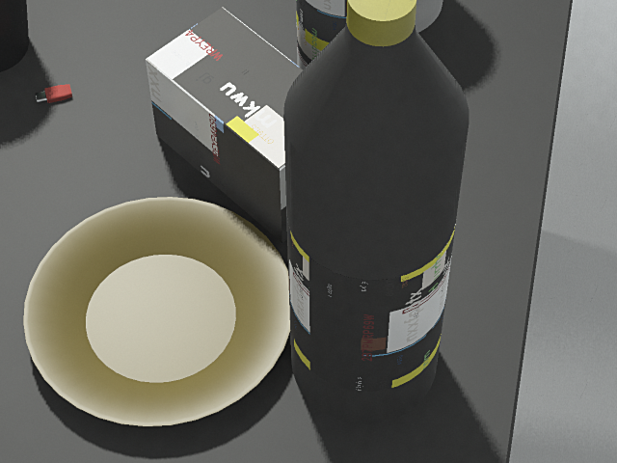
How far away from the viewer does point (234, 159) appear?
903 mm

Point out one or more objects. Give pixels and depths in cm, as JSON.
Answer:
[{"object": "box", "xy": [227, 112], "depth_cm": 88.8}, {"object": "plug", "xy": [54, 94], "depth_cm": 99.3}]

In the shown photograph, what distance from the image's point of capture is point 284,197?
889 millimetres

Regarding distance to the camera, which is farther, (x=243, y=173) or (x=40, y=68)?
(x=40, y=68)

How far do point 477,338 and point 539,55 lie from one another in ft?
0.779

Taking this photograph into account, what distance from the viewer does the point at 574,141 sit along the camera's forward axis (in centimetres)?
209.3

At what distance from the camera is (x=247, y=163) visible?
0.892 meters

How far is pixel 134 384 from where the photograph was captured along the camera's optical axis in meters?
0.861

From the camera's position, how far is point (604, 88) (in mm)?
2150

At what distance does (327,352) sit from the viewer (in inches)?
31.34

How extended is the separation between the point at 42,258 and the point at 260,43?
0.637 feet

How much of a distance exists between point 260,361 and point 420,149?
245mm

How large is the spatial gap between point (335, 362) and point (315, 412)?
6.7 cm

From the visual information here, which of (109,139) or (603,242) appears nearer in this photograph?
(109,139)

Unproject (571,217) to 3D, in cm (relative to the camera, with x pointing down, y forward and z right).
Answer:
(-1.9, 201.5, 36.5)

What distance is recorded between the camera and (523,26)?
3.388 feet

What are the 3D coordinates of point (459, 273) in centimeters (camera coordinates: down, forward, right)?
(2.6, 91.2, 9.5)

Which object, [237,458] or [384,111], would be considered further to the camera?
[237,458]
